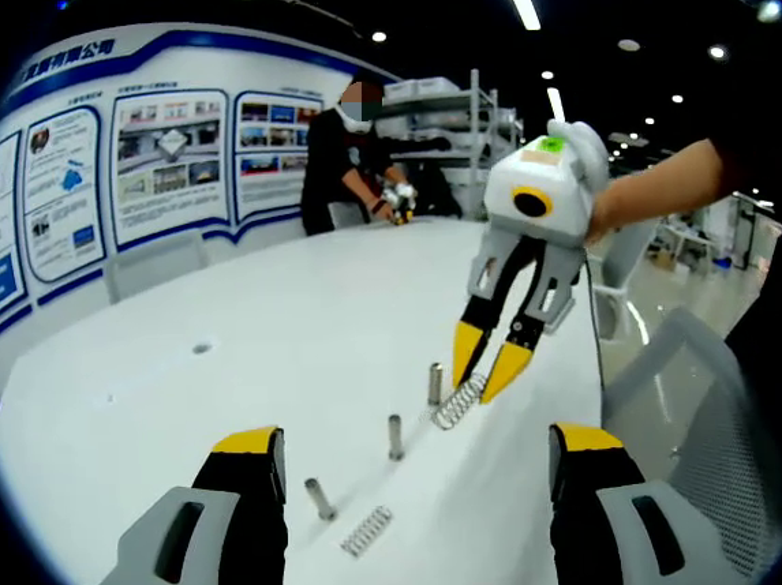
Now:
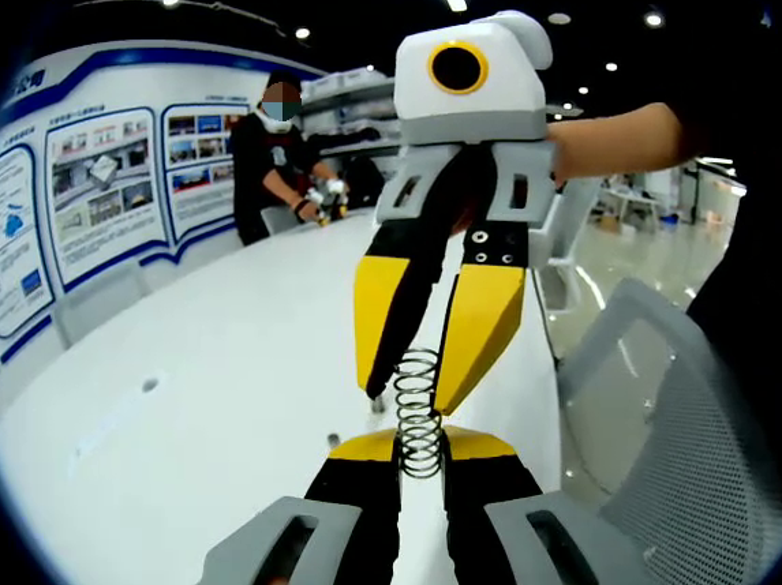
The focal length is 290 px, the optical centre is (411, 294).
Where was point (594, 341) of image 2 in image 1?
[640, 366]
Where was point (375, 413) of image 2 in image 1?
[431, 406]
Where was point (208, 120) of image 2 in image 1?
[281, 110]
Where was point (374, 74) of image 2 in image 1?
[448, 85]
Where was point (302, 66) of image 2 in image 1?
[376, 68]
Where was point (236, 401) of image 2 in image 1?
[293, 376]
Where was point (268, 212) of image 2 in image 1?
[334, 206]
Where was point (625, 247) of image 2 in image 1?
[676, 287]
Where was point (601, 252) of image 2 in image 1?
[652, 290]
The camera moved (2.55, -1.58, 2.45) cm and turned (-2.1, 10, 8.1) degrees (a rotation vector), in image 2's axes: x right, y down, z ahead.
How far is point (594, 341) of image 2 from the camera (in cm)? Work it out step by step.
Match in image 1: (640, 366)
Lens distortion: too large to triangulate
Depth by eye ~ 30.7 cm
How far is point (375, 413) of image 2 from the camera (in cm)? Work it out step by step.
Match in image 1: (431, 406)
Lens distortion: too large to triangulate
Depth by eye ~ 31.6 cm
